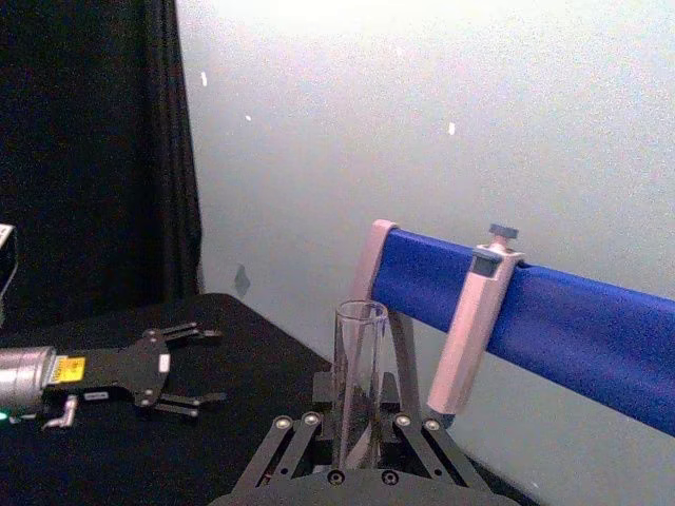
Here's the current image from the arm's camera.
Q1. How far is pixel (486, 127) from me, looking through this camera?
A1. 40.8 cm

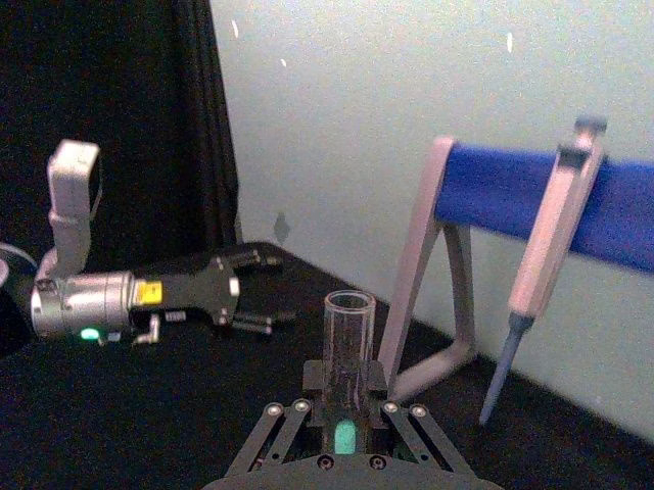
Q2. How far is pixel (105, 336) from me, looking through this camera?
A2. 37.7 cm

